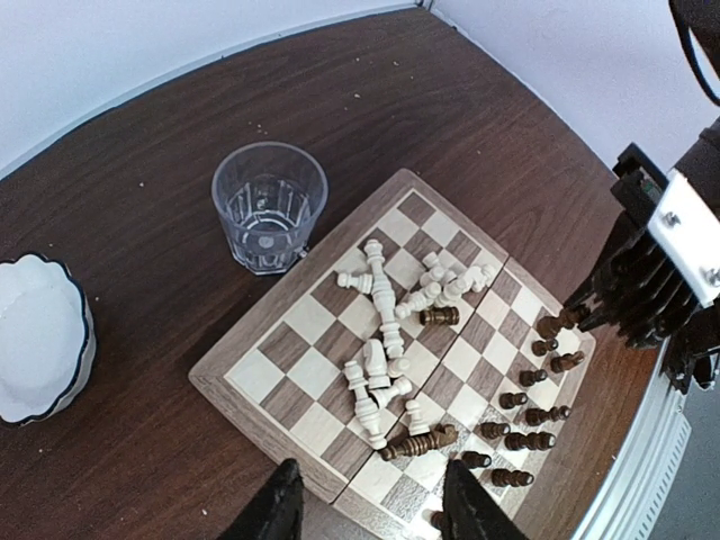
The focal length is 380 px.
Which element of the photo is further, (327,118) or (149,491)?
(327,118)

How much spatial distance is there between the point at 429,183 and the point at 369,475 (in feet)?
1.00

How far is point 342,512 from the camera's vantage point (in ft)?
0.80

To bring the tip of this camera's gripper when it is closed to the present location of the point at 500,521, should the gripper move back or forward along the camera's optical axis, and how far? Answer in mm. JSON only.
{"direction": "back", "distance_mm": 31}

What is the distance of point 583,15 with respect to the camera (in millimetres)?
465

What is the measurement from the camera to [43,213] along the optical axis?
0.28 m

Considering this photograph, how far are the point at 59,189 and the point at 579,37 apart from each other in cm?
78.6

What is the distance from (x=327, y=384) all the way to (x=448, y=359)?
0.10 m

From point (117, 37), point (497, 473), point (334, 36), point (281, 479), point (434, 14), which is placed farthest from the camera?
point (434, 14)

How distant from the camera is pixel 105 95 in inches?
13.86

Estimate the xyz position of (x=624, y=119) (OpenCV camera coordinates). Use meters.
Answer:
(0.448, -0.284, 0.524)

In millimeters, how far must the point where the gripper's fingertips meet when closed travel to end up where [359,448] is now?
187

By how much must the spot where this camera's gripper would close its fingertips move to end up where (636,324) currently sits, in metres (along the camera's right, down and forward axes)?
(0.083, -0.039, 0.007)

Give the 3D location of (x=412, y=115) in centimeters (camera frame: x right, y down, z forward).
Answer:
(5.4, -21.3, 45.6)

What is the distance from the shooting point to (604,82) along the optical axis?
512mm

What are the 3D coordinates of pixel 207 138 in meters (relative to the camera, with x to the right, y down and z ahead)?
(-0.175, -0.153, 0.363)

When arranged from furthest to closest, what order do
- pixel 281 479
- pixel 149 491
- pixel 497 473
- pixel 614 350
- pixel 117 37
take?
pixel 614 350
pixel 117 37
pixel 497 473
pixel 149 491
pixel 281 479

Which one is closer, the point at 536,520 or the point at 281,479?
the point at 281,479

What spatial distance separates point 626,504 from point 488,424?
249mm

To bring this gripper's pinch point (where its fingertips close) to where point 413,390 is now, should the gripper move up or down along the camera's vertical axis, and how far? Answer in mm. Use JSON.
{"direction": "down", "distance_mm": 35}

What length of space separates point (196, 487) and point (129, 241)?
22.2cm

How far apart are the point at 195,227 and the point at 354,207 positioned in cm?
15.8

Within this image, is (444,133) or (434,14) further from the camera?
(434,14)

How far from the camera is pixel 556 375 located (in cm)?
33.6

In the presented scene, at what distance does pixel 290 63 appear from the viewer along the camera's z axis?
44.2 cm

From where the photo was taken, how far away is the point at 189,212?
327 mm

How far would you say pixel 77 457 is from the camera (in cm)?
22.0
